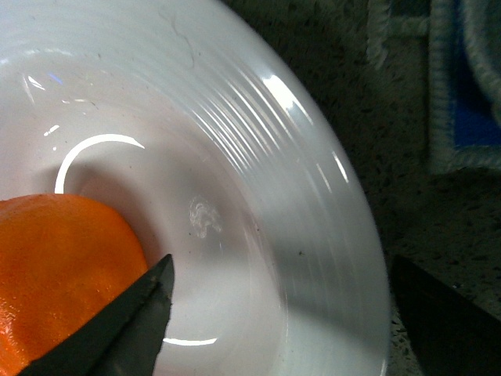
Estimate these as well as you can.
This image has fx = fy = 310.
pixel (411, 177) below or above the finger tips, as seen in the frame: above
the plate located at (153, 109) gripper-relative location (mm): left by 39, up by 42 and forward by 25
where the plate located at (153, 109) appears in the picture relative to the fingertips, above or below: above
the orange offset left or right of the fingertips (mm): left by 70
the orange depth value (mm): 107
